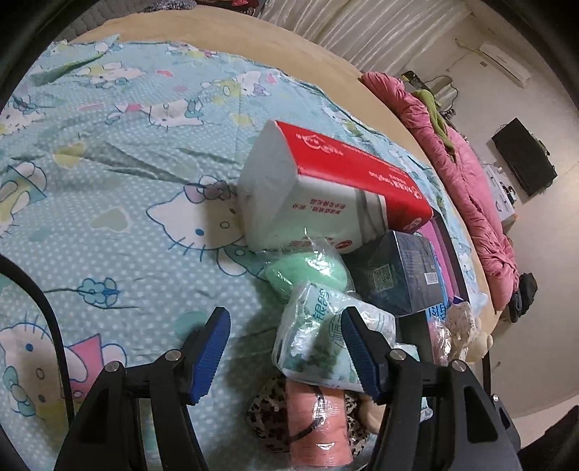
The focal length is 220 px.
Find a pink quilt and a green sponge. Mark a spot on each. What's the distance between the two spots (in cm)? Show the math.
Pink quilt: at (467, 174), depth ≈ 73.9 cm
Green sponge: at (308, 272), depth ≈ 15.0 cm
Offset in the image plane ≈ 91.5 cm
Depth offset = 73.9 - 15.0 = 58.9 cm
Total distance = √(offset in the image plane² + depth offset²) = √(91.5² + 58.9²) = 108.8 cm
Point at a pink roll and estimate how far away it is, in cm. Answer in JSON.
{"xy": [318, 428], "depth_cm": 9.6}
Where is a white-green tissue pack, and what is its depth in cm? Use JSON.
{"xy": [318, 337], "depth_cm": 11.3}
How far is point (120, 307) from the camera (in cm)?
10.1
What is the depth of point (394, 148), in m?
0.51
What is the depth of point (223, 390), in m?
0.12
